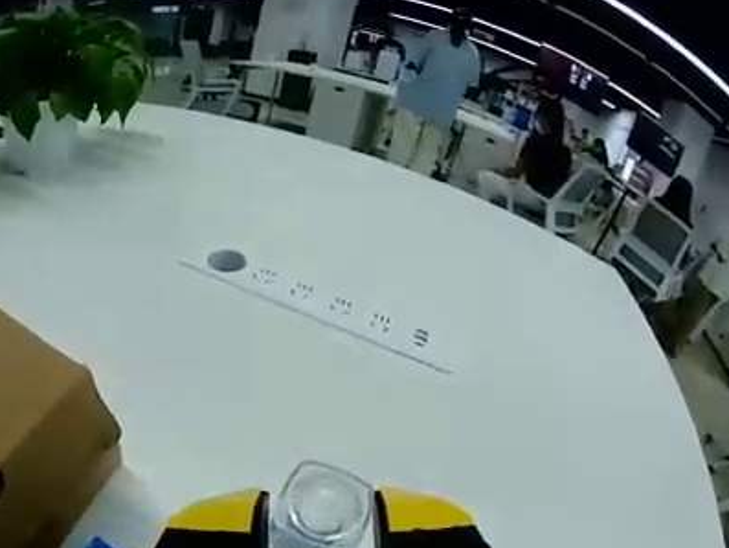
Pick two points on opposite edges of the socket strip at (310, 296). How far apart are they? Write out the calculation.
True size ≈ 25.7 cm
Edges: (214, 257), (447, 352)
Size in the image = √((447 − 214)² + (352 − 257)²) = 252 px
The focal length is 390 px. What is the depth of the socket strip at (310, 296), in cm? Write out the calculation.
Distance = focal length × true size ÷ size in the image = 390 × 25.7 ÷ 252 = 39.8 cm
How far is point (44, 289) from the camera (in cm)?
30.4
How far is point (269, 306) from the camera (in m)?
0.356
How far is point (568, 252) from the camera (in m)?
0.700
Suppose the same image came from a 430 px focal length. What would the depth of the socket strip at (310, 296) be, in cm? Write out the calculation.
Distance = focal length × true size ÷ size in the image = 430 × 25.7 ÷ 252 = 43.9 cm
